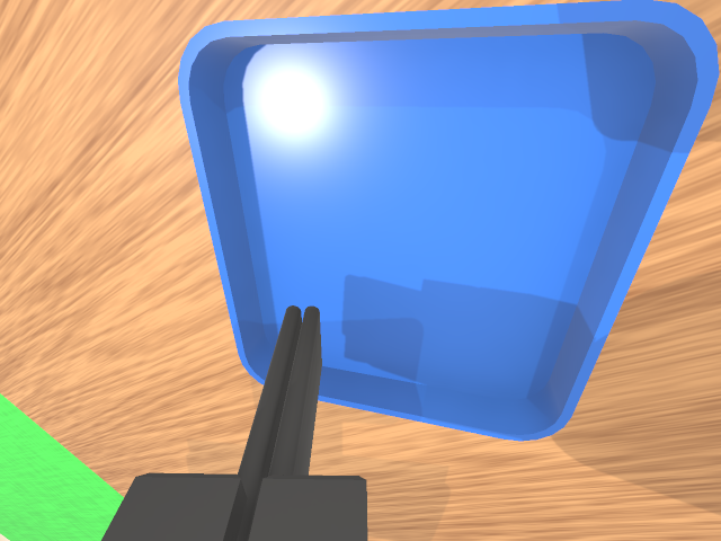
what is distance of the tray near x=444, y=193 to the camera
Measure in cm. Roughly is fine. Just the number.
8
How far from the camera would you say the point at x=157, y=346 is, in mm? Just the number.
144
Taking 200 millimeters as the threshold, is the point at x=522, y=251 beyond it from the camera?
No.
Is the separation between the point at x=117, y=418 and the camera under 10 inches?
Yes.
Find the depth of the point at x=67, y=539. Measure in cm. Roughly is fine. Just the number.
33
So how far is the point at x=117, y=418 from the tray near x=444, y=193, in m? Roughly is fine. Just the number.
0.21
